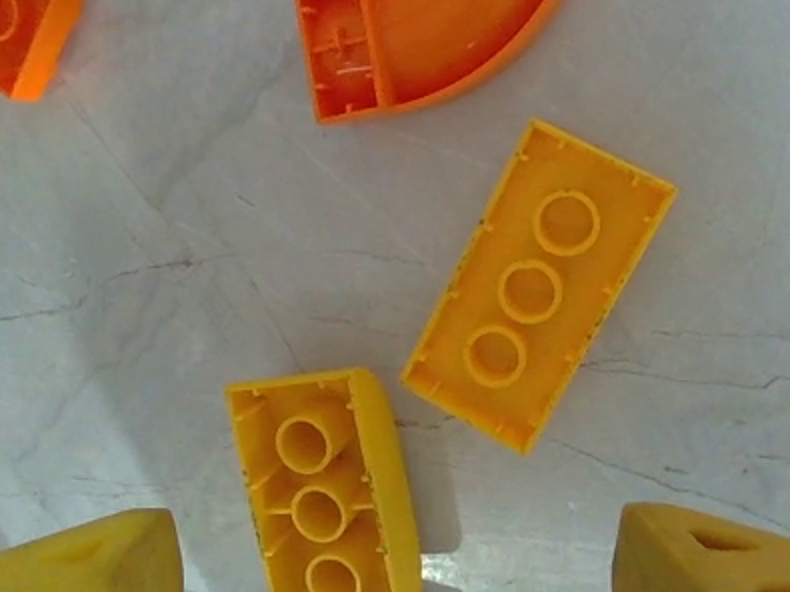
Q1. After rotating the image a quarter turn to the right, would the flat yellow brick located at (537, 283) sit below or above the yellow curved brick located at (323, 513)?
A1. below

Q2. Sweeping your eyes across this photo in one direction, from which side, right or left, should you start so that the flat yellow brick located at (537, 283) is seen before the yellow curved brick located at (323, 513)?
A2. right

